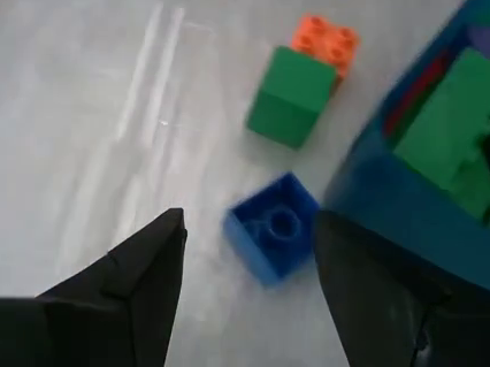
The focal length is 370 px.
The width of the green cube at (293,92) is 2.8 cm.
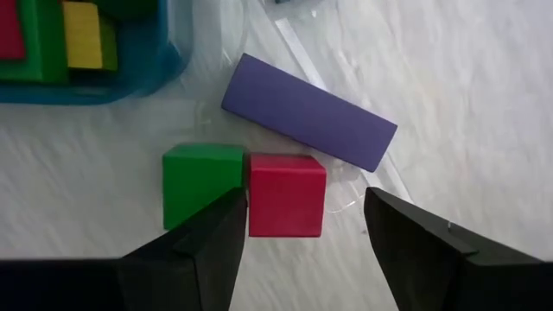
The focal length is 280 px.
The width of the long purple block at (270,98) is 2.5 cm.
